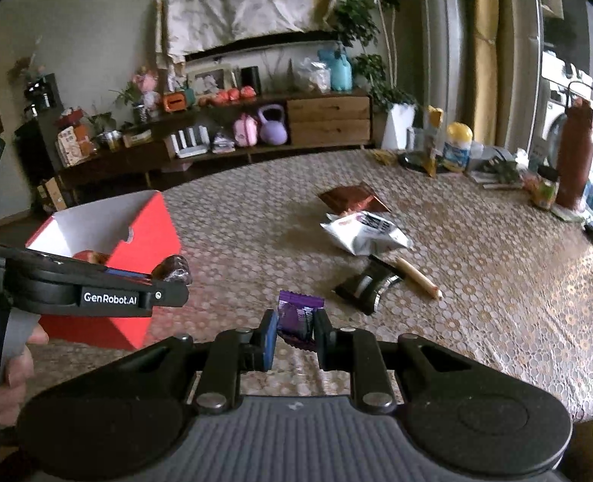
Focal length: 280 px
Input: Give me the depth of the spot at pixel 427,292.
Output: ~32.4 cm.
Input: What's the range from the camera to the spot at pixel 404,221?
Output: ~44.8 cm.
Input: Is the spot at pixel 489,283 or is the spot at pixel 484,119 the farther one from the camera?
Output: The spot at pixel 484,119.
